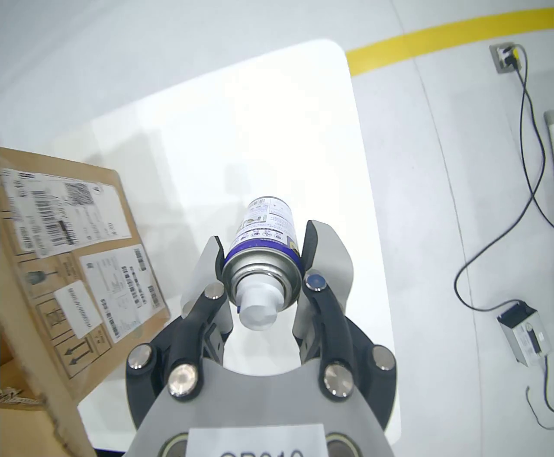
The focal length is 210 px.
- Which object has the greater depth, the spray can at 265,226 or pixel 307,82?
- Pixel 307,82.
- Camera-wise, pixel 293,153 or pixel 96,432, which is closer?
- Pixel 293,153.
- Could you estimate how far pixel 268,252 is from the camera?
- 99 millimetres.
